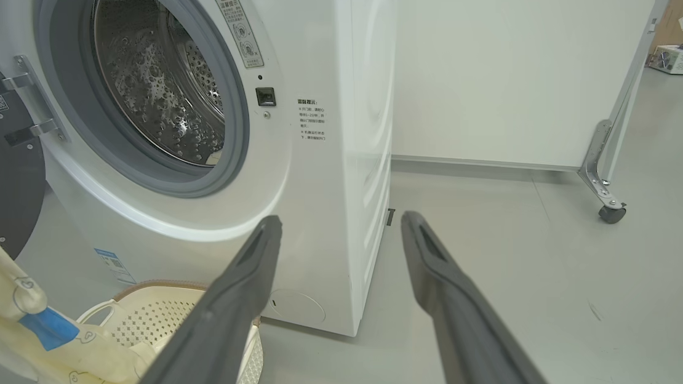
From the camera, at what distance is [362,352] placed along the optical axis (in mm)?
566

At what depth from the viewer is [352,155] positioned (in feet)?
1.245

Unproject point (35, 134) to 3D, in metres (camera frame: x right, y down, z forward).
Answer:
(-0.469, -0.088, 0.452)

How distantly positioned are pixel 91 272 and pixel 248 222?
61.4cm

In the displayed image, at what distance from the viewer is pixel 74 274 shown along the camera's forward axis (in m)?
0.784

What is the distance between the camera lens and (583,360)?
0.529 meters

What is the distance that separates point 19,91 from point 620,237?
126.4cm

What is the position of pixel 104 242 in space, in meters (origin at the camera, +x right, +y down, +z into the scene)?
(-0.484, 0.103, 0.619)

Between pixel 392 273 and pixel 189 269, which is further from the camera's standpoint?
pixel 392 273

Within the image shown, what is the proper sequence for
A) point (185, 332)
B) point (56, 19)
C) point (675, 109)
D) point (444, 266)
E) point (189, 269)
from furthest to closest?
point (675, 109) → point (189, 269) → point (56, 19) → point (444, 266) → point (185, 332)

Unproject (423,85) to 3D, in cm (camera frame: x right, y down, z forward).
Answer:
(24.1, -31.2, 88.9)

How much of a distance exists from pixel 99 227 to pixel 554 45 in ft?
3.712

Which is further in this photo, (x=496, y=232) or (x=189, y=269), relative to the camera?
(x=496, y=232)

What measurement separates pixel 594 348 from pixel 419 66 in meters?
0.757

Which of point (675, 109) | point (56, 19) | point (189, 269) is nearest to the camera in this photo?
point (56, 19)

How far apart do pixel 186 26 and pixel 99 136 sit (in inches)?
11.20

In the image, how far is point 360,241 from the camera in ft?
1.611

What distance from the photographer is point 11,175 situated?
1.413ft

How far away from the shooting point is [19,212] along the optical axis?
0.449m

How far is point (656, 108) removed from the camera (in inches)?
55.82

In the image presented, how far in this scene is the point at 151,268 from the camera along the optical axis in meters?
0.623

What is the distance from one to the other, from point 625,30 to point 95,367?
118.4cm

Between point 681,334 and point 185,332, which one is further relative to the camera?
point 681,334
